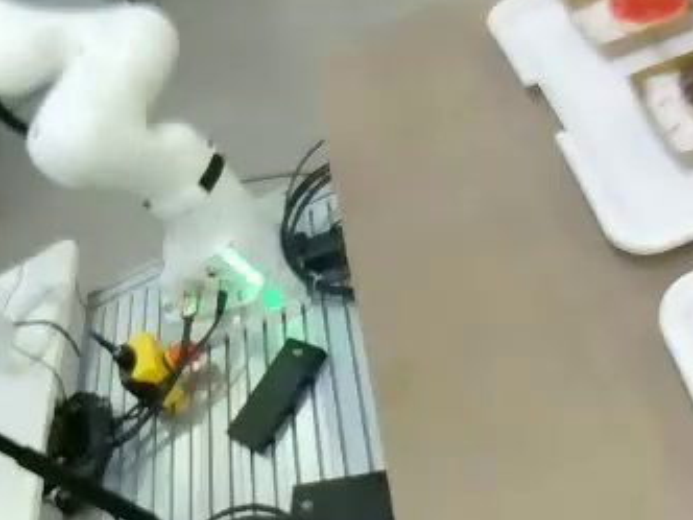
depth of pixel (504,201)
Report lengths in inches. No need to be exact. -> 29 inches
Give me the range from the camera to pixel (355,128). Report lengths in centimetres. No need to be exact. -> 94 centimetres
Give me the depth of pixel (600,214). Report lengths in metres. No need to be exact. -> 0.65 metres
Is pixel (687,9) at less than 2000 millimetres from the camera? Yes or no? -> yes
